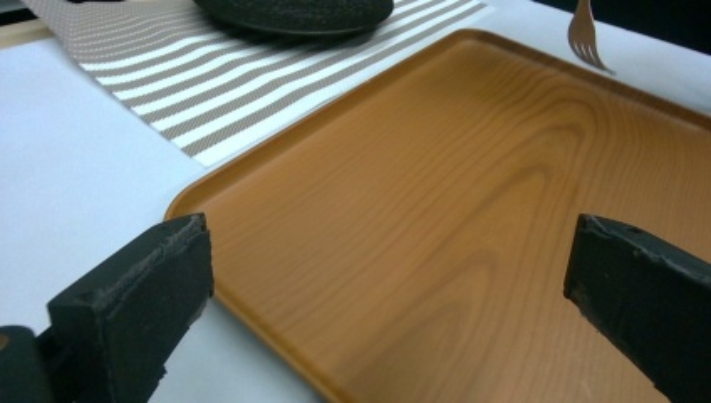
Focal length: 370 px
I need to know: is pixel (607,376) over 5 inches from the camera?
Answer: Yes
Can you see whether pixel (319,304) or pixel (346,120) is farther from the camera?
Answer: Pixel (346,120)
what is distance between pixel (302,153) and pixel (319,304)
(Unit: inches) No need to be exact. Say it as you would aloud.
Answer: Four inches
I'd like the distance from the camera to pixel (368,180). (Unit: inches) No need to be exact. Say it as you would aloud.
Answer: Nine inches
